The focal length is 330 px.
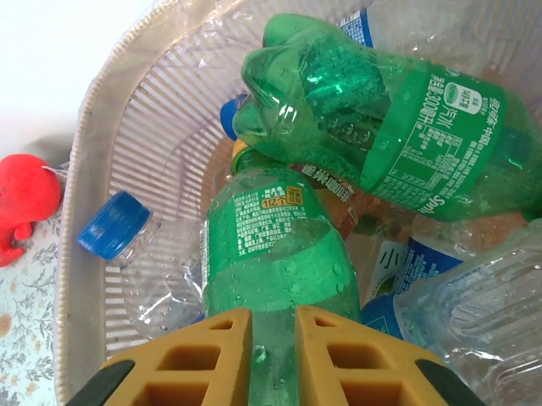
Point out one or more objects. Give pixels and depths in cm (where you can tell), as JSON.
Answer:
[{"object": "bin", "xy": [162, 128], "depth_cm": 22.0}, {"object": "blue cap", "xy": [114, 225]}, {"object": "plastic bottles", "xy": [398, 111], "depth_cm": 12.0}]

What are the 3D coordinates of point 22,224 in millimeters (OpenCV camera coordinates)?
(-471, 42, 624)

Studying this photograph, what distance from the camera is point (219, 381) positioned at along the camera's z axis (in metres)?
0.06

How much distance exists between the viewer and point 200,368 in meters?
0.07

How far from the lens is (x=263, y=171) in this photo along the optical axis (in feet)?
0.45

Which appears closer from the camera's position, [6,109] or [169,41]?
[169,41]

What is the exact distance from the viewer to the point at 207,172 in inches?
10.14

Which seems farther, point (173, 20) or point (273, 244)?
point (173, 20)

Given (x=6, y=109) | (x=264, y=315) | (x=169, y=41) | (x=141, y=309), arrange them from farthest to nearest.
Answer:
(x=6, y=109), (x=169, y=41), (x=141, y=309), (x=264, y=315)

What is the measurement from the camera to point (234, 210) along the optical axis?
0.13 metres

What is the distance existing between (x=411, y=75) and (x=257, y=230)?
7.9 centimetres

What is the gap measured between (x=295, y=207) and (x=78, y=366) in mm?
115

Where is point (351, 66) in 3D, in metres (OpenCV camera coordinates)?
(0.030, -0.051, 0.123)

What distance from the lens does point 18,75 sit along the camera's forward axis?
1.644ft

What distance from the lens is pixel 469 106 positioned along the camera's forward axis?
0.12 metres

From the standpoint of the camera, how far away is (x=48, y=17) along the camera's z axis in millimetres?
427

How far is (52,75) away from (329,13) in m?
0.49

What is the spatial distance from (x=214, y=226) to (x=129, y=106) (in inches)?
4.49
